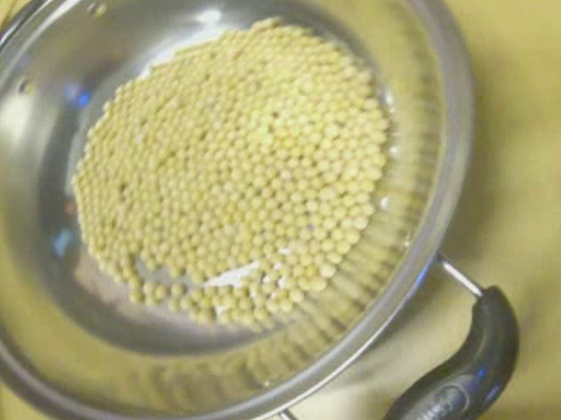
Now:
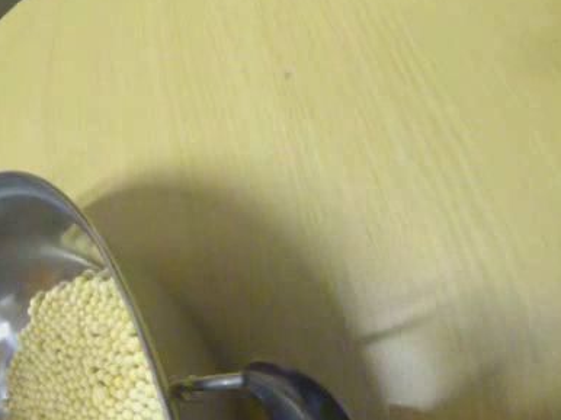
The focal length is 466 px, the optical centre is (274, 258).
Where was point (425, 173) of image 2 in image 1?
[542, 0]
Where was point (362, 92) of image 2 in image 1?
out of view
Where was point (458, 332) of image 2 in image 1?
out of view
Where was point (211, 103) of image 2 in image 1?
out of view
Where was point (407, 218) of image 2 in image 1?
[536, 20]
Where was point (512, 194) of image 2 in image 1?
out of view
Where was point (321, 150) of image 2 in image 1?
out of view
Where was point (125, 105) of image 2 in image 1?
out of view
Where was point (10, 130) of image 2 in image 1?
out of view
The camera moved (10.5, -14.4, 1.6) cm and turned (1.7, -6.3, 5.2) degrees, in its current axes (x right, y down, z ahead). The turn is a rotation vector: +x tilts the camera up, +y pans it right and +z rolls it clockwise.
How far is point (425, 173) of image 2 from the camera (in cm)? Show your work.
Match in image 1: (542, 0)
Lens distortion: too large to triangulate
Depth by eye ≈ 17.3 cm
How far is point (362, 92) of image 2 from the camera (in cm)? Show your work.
Match in image 1: out of view, so can't triangulate
Depth by eye ≈ 19.2 cm
